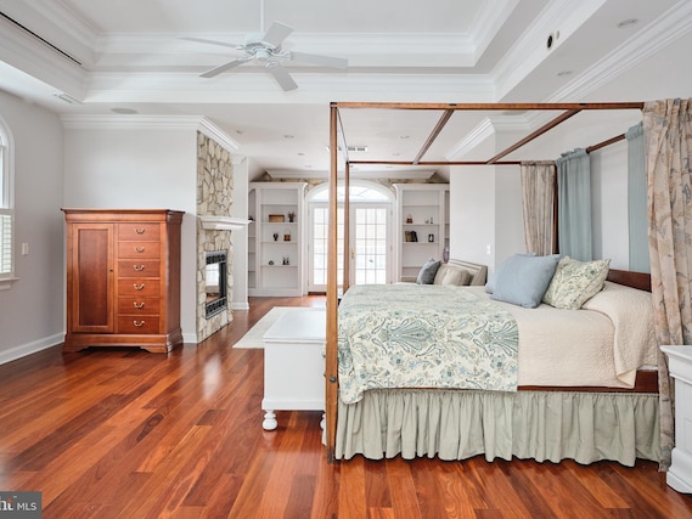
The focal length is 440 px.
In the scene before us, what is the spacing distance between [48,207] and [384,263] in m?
6.06

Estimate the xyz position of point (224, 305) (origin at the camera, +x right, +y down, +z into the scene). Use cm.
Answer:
(-168, 64, 607)

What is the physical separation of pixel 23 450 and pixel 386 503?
2.03m

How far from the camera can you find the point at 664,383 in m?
2.21

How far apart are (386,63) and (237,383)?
10.4 ft

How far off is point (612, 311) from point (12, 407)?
390 cm

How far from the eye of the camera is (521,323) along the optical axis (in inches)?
93.1

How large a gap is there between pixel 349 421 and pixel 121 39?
3.93 metres

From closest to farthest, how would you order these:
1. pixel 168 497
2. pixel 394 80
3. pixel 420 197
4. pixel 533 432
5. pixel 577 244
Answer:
1. pixel 168 497
2. pixel 533 432
3. pixel 577 244
4. pixel 394 80
5. pixel 420 197

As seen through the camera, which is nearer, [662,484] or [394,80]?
[662,484]

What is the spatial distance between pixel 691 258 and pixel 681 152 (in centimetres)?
54

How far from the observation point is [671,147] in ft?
7.32

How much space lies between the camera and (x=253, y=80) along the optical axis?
14.5 ft

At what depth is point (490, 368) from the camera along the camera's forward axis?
7.61ft

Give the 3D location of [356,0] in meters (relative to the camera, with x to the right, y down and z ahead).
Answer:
(0.09, -2.01, 3.41)

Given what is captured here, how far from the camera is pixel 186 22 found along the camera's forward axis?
3768mm

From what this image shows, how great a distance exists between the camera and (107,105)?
4.55m

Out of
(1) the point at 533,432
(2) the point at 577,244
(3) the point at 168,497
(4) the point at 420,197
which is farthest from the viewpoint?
(4) the point at 420,197

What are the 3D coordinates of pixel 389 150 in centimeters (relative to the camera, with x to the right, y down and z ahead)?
(67, -166, 667)

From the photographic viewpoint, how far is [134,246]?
15.1 feet

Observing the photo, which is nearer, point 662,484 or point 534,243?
point 662,484

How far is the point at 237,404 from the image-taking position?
318 centimetres

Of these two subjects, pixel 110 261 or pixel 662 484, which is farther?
pixel 110 261
